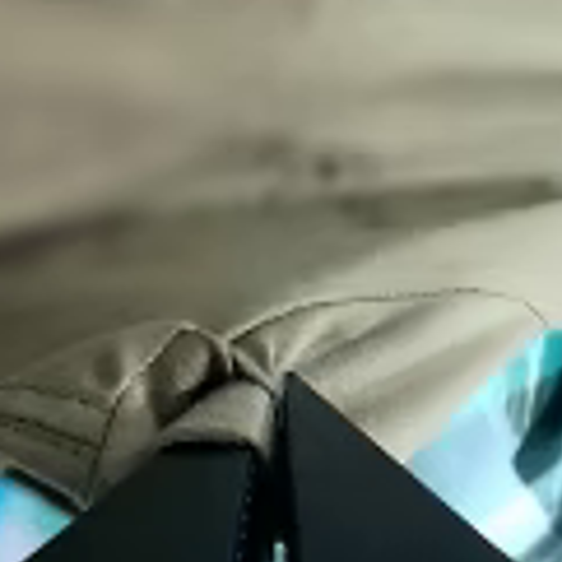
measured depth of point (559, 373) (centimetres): 87.9
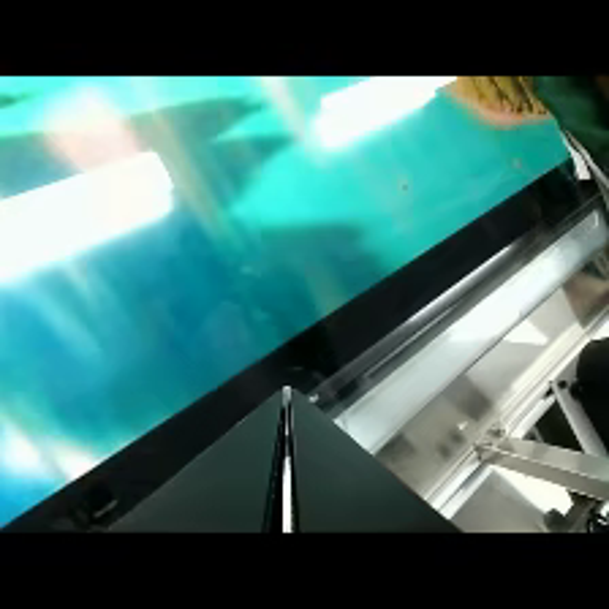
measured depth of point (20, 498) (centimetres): 38.9
